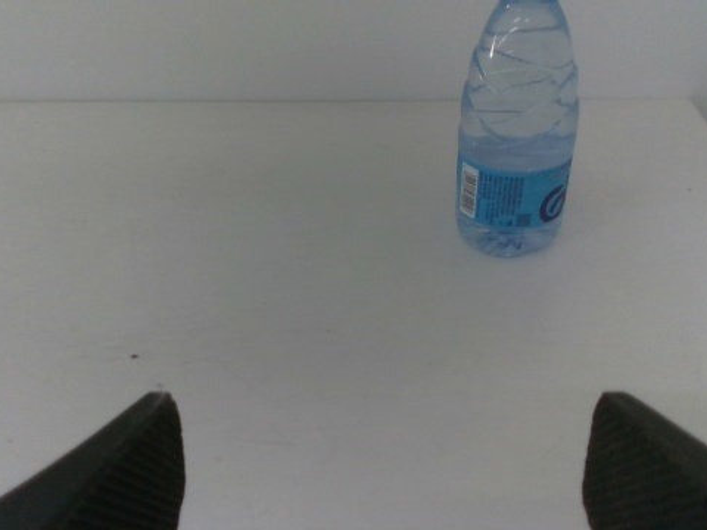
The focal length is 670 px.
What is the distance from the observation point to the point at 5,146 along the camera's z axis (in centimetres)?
56.0

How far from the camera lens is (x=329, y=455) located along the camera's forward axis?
29.8cm

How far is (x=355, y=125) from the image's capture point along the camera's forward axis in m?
0.571

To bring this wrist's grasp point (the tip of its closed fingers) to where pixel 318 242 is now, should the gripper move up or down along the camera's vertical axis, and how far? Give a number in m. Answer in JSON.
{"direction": "up", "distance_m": 0.046}

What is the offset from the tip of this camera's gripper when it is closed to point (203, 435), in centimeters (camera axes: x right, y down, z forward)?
(-7.5, 4.8, 19.1)

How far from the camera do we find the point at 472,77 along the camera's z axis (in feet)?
1.201

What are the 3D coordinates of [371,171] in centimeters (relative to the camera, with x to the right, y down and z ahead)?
(1.4, -7.1, 50.6)

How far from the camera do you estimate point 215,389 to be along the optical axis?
1.088 feet

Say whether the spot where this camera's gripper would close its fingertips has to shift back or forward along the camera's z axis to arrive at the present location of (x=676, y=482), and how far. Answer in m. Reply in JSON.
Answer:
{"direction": "back", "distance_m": 0.030}

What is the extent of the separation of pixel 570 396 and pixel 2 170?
454 mm

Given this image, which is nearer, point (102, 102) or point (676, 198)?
point (676, 198)

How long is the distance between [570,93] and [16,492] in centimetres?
33.9

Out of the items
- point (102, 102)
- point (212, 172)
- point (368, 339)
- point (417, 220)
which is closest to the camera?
point (368, 339)

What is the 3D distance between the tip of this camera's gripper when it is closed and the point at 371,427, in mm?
197

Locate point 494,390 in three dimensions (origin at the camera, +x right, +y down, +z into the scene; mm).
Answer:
(69, 61, 326)

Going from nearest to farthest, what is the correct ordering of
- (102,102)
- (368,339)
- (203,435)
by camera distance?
(203,435) → (368,339) → (102,102)

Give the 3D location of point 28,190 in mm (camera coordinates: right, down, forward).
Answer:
(-243, -56, 499)

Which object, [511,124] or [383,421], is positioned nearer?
[383,421]

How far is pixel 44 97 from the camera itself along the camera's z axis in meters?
0.659

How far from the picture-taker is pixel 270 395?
0.327m

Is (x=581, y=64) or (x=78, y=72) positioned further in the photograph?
(x=78, y=72)

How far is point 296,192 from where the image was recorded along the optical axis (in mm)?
484

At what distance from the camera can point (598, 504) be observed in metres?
0.113

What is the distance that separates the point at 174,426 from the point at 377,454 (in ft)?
0.647

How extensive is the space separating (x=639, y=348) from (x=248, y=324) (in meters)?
0.208

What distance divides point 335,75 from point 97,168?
0.747 feet

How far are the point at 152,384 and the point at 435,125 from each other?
0.338 meters
